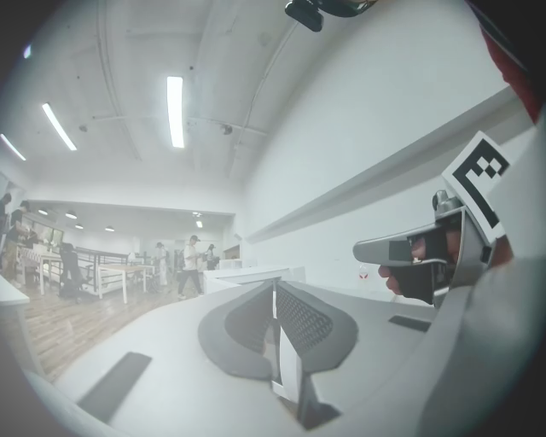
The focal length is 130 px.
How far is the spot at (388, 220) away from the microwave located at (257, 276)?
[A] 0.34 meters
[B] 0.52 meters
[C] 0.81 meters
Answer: C
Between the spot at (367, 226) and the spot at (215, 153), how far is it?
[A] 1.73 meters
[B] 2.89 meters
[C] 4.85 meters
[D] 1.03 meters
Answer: B
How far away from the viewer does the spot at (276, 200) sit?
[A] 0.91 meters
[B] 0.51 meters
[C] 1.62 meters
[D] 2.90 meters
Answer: C
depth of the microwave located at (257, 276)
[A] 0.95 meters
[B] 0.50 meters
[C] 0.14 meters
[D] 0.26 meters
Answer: B
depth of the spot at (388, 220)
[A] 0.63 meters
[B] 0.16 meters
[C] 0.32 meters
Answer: A
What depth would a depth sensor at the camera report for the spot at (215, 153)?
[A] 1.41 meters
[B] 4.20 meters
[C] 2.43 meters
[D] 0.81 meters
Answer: C
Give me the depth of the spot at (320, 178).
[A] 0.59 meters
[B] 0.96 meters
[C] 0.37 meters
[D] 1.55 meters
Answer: B
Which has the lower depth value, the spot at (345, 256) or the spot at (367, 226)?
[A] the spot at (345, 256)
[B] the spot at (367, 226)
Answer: B
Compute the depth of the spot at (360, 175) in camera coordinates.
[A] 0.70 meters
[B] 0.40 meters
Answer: A
